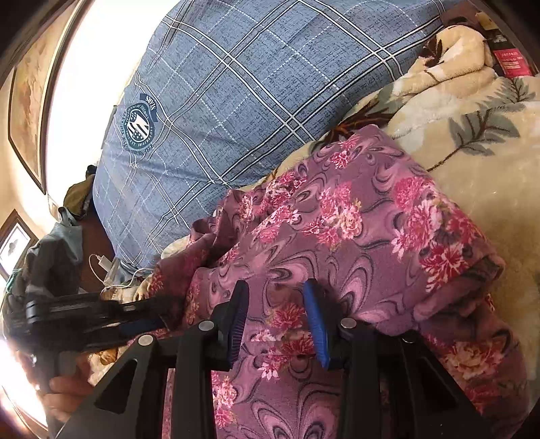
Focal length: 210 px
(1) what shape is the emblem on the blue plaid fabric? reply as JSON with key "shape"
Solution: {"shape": "round"}
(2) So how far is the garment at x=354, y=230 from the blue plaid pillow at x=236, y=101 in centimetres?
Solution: 26
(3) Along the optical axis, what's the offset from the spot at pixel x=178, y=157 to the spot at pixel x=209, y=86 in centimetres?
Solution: -7
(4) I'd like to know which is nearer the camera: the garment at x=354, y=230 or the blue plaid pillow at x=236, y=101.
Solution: garment
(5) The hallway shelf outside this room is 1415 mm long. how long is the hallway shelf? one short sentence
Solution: The hallway shelf is 1415 mm long.
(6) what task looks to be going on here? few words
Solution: handling floral cloth
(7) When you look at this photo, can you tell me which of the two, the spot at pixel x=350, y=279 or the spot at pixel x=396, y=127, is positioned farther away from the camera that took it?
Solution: spot at pixel x=396, y=127
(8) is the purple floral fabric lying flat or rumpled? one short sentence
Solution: The purple floral fabric is rumpled.
